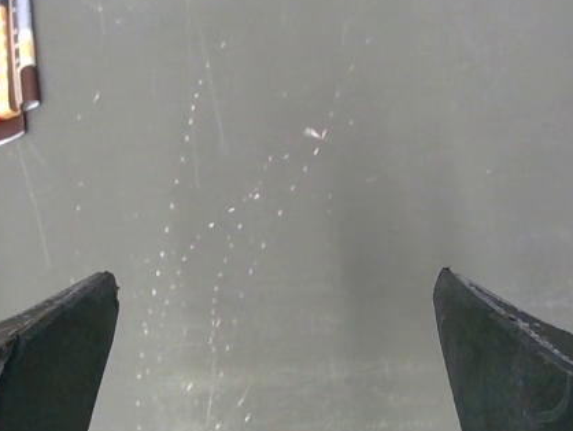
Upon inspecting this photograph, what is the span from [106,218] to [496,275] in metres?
0.239

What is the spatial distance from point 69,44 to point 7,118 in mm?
70

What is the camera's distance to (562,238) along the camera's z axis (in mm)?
258

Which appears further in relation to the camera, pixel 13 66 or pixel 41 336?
pixel 13 66

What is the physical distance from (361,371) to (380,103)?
0.476 ft

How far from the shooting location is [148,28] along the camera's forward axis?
0.361 metres

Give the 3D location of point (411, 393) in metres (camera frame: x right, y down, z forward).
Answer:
(0.064, 0.090, 0.271)

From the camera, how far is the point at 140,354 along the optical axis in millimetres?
328

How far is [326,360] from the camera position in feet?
0.946

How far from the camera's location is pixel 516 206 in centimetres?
26.7

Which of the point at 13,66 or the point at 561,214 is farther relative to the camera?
the point at 13,66

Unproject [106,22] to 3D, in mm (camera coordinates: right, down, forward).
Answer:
(-126, -135, 374)

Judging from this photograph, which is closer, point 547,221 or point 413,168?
point 547,221

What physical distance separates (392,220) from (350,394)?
9.4cm

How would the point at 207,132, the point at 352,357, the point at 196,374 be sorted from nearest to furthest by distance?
the point at 352,357, the point at 196,374, the point at 207,132

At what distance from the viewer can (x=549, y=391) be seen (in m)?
0.087

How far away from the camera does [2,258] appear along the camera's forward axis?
0.376 meters

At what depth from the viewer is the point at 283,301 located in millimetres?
301

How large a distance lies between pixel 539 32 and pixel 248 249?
194 millimetres

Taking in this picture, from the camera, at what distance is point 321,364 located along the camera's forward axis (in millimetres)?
289

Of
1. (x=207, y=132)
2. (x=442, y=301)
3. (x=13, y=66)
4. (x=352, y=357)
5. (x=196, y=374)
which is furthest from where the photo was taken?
(x=13, y=66)

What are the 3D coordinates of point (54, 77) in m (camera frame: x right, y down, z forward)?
(-0.167, -0.099, 0.383)

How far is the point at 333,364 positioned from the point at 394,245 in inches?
2.80
